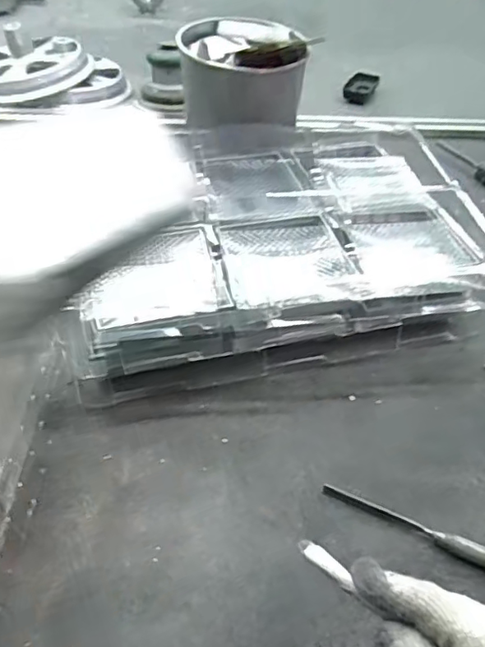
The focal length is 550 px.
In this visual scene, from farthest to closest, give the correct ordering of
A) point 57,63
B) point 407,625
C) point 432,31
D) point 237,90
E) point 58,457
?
point 432,31 → point 57,63 → point 237,90 → point 58,457 → point 407,625

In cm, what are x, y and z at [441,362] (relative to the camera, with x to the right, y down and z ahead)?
(23.8, 4.8, 64.4)

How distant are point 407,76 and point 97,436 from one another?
4.472 ft

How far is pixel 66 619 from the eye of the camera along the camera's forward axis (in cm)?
42.0

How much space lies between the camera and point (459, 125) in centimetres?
113.8

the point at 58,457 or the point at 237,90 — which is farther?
the point at 237,90

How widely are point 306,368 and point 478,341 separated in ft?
0.76

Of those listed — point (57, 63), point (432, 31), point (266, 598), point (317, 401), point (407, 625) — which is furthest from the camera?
point (432, 31)

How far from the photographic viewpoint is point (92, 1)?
58.11 inches

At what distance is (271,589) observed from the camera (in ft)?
1.44

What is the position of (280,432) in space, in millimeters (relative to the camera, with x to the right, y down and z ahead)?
(39, 112, 552)

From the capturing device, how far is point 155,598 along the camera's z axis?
1.426 ft

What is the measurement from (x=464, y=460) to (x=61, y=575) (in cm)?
39.7

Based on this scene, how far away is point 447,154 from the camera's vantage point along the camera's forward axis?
1018mm

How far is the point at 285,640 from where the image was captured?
0.41 metres

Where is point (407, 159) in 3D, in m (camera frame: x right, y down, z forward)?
(0.242, -0.237, 0.810)

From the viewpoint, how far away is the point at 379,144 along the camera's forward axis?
828 millimetres

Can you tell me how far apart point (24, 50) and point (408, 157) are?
69.2 cm

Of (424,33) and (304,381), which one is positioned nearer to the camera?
(304,381)

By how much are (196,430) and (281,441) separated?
8.7 cm

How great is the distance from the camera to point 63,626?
41.6 cm

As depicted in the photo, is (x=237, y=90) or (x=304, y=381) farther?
(x=237, y=90)

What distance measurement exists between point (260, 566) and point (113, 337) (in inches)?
9.67
